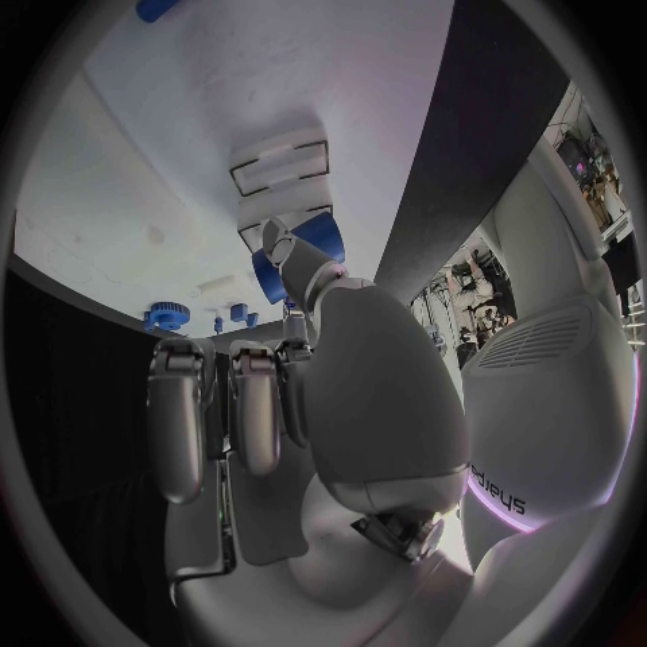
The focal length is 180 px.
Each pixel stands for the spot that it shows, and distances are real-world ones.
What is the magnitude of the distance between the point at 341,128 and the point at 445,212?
0.475ft

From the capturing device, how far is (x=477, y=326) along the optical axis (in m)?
2.032

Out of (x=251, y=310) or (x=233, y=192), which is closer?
(x=233, y=192)

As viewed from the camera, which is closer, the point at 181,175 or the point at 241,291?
the point at 181,175

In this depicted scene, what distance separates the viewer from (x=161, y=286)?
16.7 cm

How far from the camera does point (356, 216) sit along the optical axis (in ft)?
0.490

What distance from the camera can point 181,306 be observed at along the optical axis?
21.7cm

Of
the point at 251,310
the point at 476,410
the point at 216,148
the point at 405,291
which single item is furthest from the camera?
the point at 405,291

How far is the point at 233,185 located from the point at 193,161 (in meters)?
0.031

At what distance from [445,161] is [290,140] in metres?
0.122

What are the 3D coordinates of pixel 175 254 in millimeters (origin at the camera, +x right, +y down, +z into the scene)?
(-134, -52, 136)

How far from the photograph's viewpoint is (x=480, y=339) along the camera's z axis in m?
2.003

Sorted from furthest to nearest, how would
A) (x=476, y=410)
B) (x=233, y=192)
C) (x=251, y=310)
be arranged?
(x=251, y=310), (x=476, y=410), (x=233, y=192)

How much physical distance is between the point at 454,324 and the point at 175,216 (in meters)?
3.072

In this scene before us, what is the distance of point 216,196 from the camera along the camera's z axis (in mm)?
104

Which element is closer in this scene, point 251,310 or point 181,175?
point 181,175

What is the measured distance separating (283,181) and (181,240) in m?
0.103

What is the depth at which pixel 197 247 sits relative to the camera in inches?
5.48

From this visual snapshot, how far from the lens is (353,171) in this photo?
110 millimetres

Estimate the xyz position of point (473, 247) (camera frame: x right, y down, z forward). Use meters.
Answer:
(1.723, -0.674, 1.511)

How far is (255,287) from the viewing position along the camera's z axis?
0.221 meters

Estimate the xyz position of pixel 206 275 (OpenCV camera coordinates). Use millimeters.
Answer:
(-124, -42, 178)
